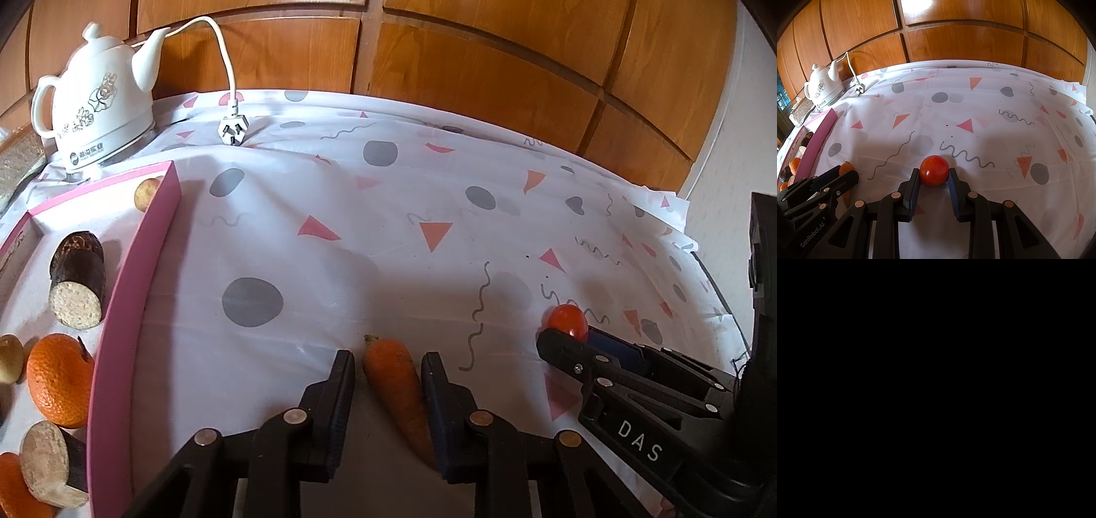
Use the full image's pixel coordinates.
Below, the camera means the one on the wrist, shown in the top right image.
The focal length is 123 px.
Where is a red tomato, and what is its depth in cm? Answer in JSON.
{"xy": [934, 170], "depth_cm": 10.7}
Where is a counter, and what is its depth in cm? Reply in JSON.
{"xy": [976, 103], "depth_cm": 19.8}
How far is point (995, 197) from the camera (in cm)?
9.8
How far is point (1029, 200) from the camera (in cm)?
8.4
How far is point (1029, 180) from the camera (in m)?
0.099
